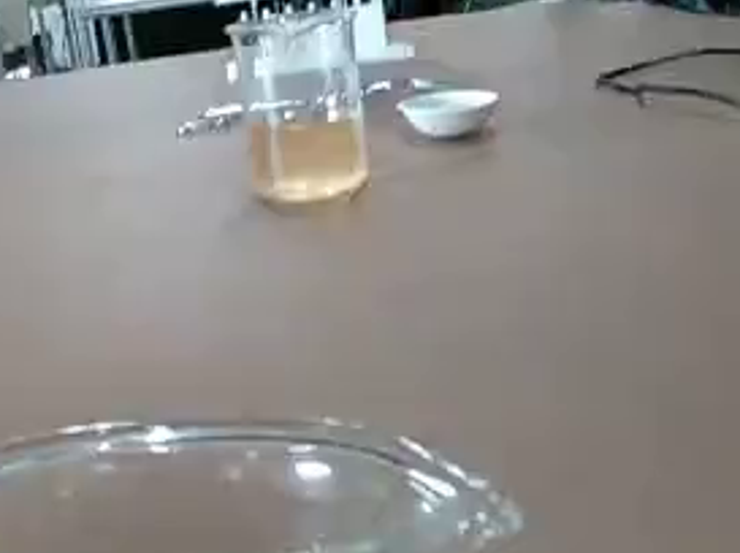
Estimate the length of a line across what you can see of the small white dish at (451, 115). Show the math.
Real size ≈ 5.8 cm
Opposite edges: (405, 115), (491, 115)
Size in the image = 491 − 405 = 86 px
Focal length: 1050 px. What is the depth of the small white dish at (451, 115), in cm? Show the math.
Depth = focal length × real size / size in the image = 1050 × 5.8 / 86 = 70.8 cm
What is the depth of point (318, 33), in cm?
59.9
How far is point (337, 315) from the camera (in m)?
0.41
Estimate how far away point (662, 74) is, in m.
0.88
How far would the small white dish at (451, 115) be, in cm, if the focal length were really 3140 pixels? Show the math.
Depth = focal length × real size / size in the image = 3140 × 5.8 / 86 = 211.8 cm
